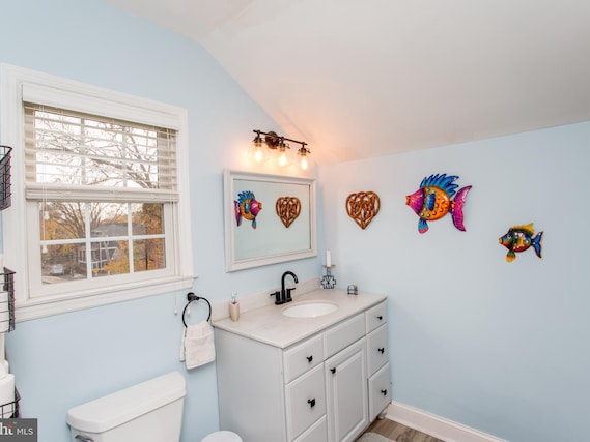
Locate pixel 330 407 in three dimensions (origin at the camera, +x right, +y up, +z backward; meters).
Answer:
(0.20, -1.04, -1.85)

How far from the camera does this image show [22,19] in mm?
1349

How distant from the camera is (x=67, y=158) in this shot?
4.99ft

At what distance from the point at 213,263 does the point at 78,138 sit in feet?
3.04

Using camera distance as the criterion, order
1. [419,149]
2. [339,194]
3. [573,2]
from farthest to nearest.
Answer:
[339,194]
[419,149]
[573,2]

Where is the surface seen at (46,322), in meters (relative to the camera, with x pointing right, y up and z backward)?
(-1.03, -0.42, -1.38)

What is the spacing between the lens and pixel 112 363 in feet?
5.08

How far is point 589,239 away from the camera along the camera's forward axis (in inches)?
67.0

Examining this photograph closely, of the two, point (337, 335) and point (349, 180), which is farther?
point (349, 180)

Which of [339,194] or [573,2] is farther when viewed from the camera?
[339,194]

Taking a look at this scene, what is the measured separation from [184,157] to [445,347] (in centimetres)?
203

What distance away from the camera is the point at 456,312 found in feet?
6.98

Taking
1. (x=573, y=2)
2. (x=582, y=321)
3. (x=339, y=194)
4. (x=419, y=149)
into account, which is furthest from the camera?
(x=339, y=194)

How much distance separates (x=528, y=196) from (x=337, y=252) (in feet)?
4.44

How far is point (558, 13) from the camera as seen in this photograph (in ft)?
4.29

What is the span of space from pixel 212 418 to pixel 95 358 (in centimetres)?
77

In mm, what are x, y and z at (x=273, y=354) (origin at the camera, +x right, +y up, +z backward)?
(-106, -650, -1607)

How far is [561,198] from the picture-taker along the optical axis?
1.77 meters

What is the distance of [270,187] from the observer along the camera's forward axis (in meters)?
2.33

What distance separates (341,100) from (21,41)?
1.56 m

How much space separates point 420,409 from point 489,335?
0.74m

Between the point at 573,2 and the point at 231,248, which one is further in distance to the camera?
the point at 231,248

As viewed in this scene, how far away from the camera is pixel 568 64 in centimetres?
148
